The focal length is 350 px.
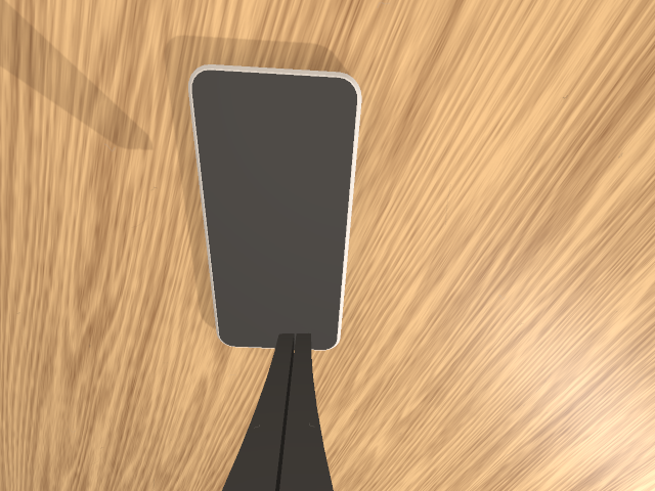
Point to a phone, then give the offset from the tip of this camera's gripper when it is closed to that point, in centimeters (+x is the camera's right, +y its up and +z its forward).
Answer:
(275, 197), offset (-1.1, 6.1, 1.5)

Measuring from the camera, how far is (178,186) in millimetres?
167

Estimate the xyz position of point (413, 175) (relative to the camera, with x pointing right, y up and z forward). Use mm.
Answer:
(41, 34, 165)

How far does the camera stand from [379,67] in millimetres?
144

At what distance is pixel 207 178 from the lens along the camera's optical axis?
6.19 inches

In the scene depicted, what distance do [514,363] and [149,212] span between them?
232 millimetres

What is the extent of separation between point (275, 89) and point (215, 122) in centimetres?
2.9

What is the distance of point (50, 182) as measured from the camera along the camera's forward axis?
0.546 ft

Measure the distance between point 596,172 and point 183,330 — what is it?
235mm

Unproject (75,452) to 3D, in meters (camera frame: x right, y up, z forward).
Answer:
(-0.190, -0.156, 0.260)

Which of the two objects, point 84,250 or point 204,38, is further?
point 84,250

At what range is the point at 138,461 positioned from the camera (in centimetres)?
26.5

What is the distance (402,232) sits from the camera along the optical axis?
0.179m

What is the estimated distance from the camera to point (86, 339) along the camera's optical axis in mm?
210

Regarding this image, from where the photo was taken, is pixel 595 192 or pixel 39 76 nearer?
pixel 39 76

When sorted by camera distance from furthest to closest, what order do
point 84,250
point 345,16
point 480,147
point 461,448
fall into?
point 461,448, point 84,250, point 480,147, point 345,16

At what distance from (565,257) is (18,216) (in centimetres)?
28.4

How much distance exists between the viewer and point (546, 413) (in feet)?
0.791
